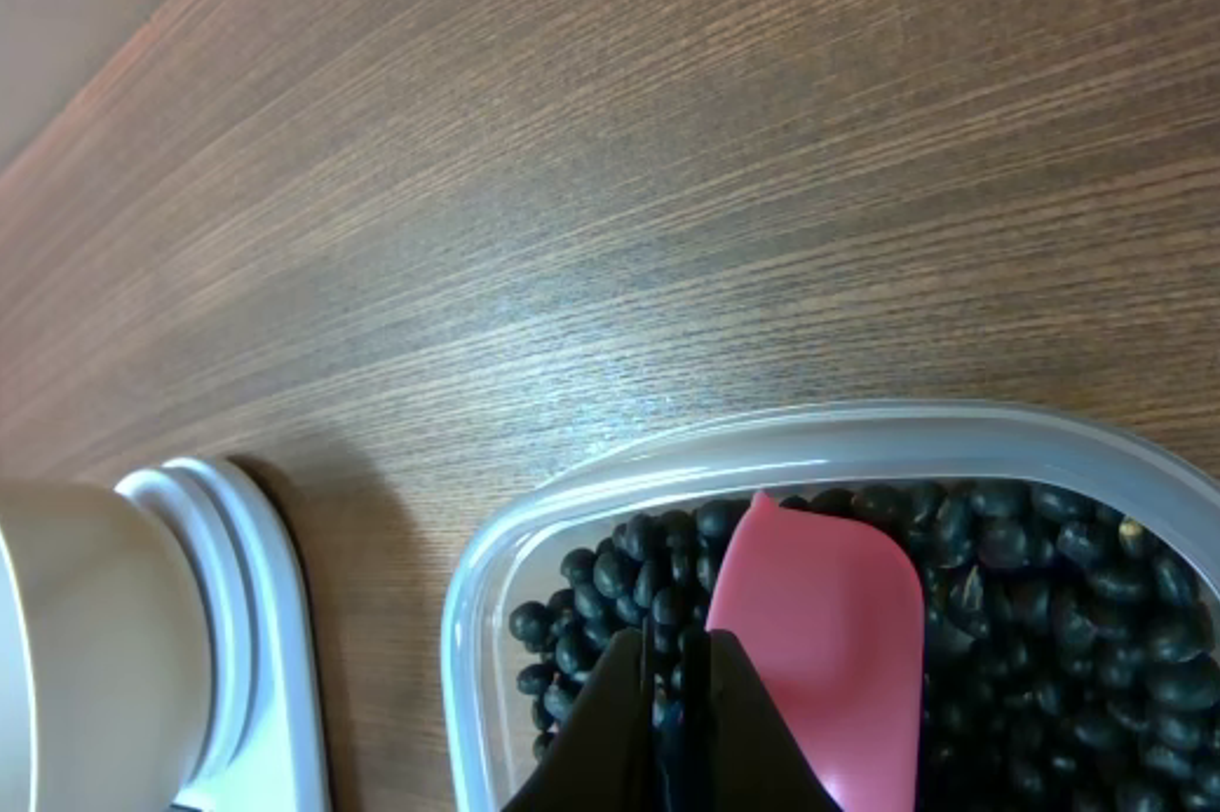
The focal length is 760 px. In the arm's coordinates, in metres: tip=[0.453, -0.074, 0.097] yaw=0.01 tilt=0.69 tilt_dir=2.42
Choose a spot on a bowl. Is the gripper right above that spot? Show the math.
Bowl: pixel (796, 449)
Where the gripper would land: (910, 535)
Offset right in the picture ≈ -0.001 m
Offset up in the picture ≈ 0.025 m
Picture right, in the arm's axes = (cos(yaw), sin(yaw)) = (cos(0.01), sin(0.01)) = (1.000, 0.010)
Picture up, in the arm's axes = (-sin(yaw), cos(yaw)) = (-0.010, 1.000)
Move = offset right × picture right + offset up × picture up = -0.001 × (1.000, 0.010) + 0.025 × (-0.010, 1.000) = (-0.001, 0.025) m
Target = tip + move = (0.453, -0.074) + (-0.001, 0.025) = (0.452, -0.049) m
Length of the move = √((-0.001)² + 0.025²) = 0.025 m
Lined up (within 0.02 m)? 0.025 ≥ 0.02, so no
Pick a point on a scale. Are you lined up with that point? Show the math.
Scale: pixel (259, 773)
Where the gripper would land: (910, 535)
Offset right in the picture ≈ -0.265 m
Offset up in the picture ≈ -0.123 m
Picture right, in the arm's axes = (cos(yaw), sin(yaw)) = (cos(0.01), sin(0.01)) = (1.000, 0.010)
Picture up, in the arm's axes = (-sin(yaw), cos(yaw)) = (-0.010, 1.000)
Move = offset right × picture right + offset up × picture up = -0.265 × (1.000, 0.010) + (-0.123) × (-0.010, 1.000) = (-0.264, -0.126) m
Target = tip + move = (0.453, -0.074) + (-0.264, -0.126) = (0.189, -0.200) m
Length of the move = √((-0.264)² + (-0.126)²) = 0.293 m
Lined up (within 0.02 m)? 0.293 ≥ 0.02, so no
